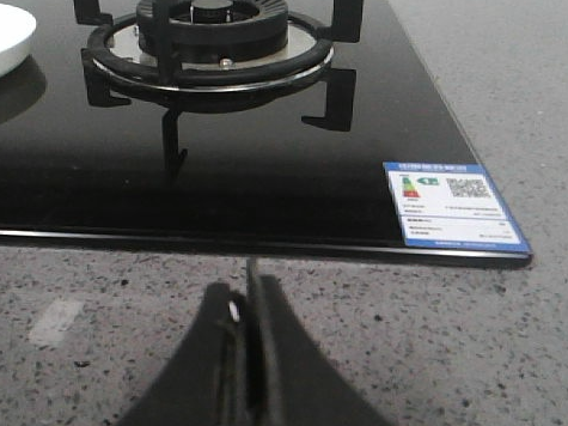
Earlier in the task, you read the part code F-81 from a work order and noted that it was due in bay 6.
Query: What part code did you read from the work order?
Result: The part code on the work order was F-81.
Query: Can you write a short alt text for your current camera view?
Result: Black gas hob with an energy sticker
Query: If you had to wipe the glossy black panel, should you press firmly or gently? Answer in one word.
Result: Gently
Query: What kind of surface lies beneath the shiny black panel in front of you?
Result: A speckled grey countertop
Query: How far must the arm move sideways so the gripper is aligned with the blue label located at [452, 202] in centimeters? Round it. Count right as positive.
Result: 9
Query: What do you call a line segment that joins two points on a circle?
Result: A chord
